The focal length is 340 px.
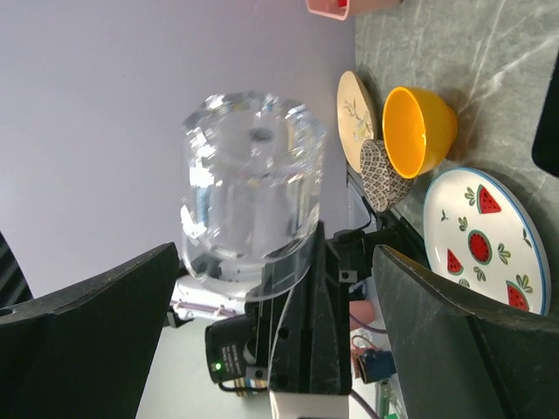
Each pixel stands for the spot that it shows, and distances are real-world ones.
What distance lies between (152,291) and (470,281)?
0.419 m

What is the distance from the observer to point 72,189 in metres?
0.773

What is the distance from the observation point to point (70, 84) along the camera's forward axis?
2.181 feet

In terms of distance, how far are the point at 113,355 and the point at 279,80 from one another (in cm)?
70.4

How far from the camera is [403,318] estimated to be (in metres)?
0.110

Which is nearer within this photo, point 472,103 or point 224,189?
point 224,189

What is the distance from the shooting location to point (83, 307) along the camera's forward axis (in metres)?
0.080

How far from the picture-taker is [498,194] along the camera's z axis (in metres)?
0.344

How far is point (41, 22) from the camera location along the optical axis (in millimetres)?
608

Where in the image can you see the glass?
[253,192]

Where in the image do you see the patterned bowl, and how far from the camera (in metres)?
(380, 175), 0.499 metres

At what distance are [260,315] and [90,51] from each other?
63.6 cm

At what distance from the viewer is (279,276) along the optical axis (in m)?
0.190

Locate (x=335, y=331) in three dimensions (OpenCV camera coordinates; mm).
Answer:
(36, 90, 250)

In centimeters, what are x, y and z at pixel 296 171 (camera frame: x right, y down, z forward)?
(0.5, -1.6, 15.4)

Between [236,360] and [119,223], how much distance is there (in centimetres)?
63.9

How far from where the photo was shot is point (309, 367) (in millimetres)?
243

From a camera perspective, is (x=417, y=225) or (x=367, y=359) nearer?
(x=417, y=225)
